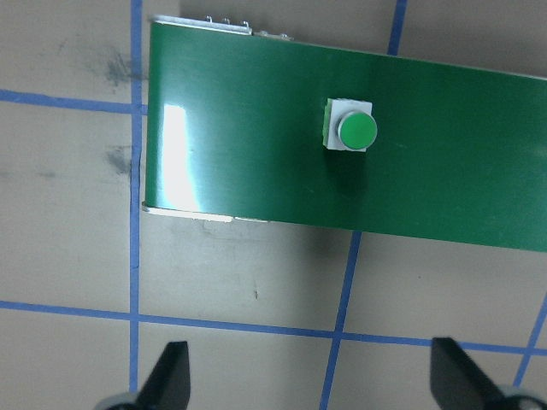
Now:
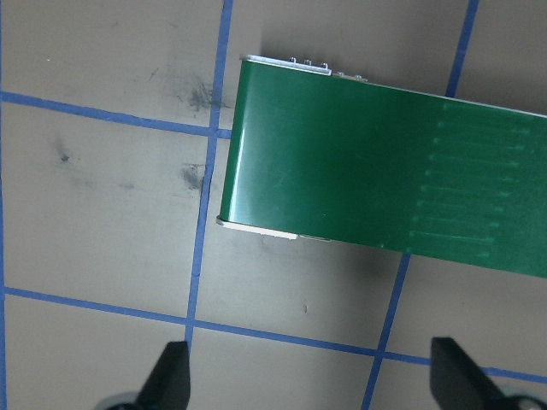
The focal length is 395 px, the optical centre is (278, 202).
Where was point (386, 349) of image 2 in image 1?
[344, 330]
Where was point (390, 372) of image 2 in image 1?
[349, 354]
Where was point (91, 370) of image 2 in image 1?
[34, 375]
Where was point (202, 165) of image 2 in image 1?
[128, 146]
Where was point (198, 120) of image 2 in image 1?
[119, 97]
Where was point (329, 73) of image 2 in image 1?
[249, 32]
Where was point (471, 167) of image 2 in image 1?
[414, 132]
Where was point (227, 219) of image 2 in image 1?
[153, 205]
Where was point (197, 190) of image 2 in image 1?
[126, 174]
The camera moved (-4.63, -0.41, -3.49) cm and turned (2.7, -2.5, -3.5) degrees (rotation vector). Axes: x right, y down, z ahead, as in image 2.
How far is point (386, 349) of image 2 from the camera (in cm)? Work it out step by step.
In image 1: (344, 330)
Lens distortion: small
Without the rotation = (344, 330) rotated by (-2.7, 2.5, 3.5) degrees = (354, 356)
Disparity in x = 354 - 386 = -32 px
Pixels from centre = 354 - 278 = 76 px
Depth = (focal length * move right - pixels from centre * move ahead) / disparity = (395 * (-4.63) - 76 * (-3.49)) / (-32) = (-1828.85 - (-265.24)) / (-32) = -1563.61 / (-32) = 48.9 cm
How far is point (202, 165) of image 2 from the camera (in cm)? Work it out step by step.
In image 1: (128, 146)
Lens distortion: small
Without the rotation = (128, 146) rotated by (-2.7, 2.5, 3.5) degrees = (151, 157)
Disparity in x = 151 - 202 = -51 px
Pixels from centre = 151 - 278 = -127 px
Depth = (focal length * move right - pixels from centre * move ahead) / disparity = (395 * (-4.63) - (-127) * (-3.49)) / (-51) = (-1828.85 - 443.23) / (-51) = -2272.08 / (-51) = 44.6 cm
